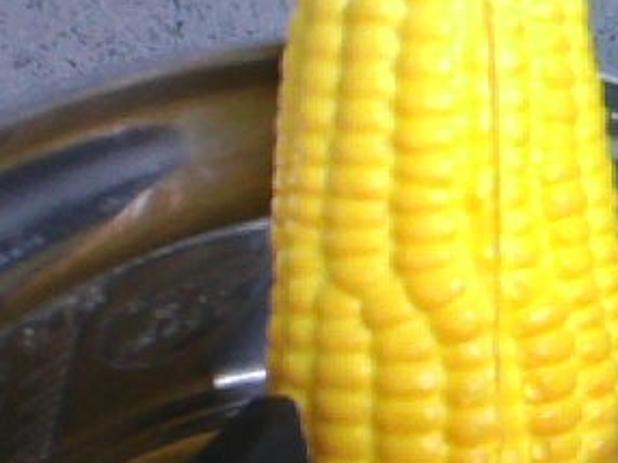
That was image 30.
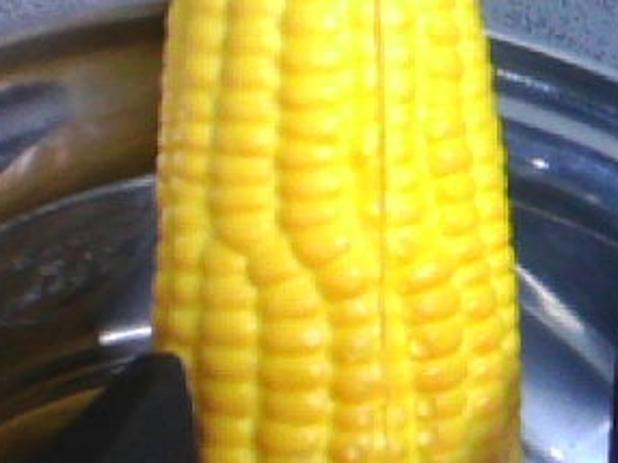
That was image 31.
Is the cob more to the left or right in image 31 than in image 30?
Left
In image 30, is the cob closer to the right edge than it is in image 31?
Yes
